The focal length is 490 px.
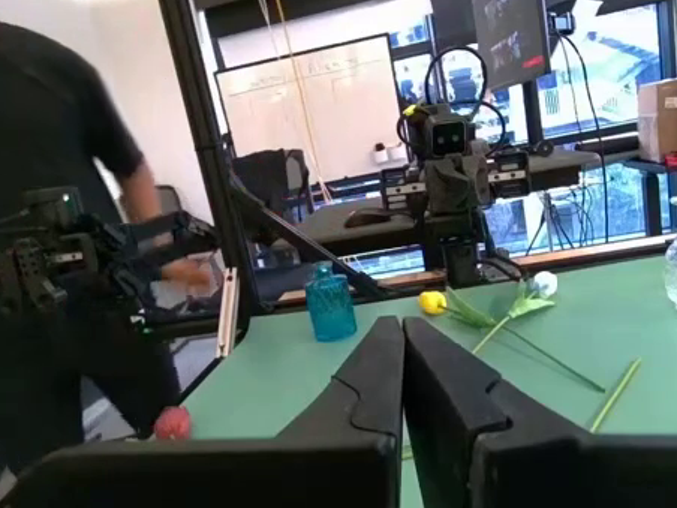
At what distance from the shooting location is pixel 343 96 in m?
3.033

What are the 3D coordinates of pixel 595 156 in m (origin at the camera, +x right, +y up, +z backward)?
(0.592, 0.224, -1.085)

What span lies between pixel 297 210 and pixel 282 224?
69.63 inches

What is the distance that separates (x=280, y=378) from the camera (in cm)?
60.7

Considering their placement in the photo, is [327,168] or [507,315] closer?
[507,315]

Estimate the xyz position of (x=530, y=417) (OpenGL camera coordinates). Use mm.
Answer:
(25, -21, -62)

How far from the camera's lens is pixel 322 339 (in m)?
0.699

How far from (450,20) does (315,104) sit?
3.575 ft

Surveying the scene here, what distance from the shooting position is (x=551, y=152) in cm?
119.3

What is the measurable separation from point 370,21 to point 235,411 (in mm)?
3189

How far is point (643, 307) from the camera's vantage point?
57.4 cm

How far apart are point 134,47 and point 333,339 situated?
132.57 inches

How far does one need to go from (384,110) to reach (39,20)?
2.097 m

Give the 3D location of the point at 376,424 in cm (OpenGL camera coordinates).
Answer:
(0.5, -2.1, -6.0)

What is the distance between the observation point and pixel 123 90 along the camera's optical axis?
3434mm

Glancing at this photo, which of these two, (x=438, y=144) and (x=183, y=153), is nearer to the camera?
(x=438, y=144)

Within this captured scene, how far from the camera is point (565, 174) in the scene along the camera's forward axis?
1.056 m

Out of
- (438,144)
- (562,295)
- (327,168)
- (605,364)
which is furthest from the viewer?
(327,168)

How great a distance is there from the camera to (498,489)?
0.053 meters

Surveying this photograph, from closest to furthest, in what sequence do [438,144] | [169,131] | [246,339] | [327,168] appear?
[438,144]
[246,339]
[327,168]
[169,131]

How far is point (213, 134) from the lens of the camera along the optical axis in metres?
0.759

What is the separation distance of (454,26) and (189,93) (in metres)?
2.943

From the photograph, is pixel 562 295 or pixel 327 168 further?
pixel 327 168
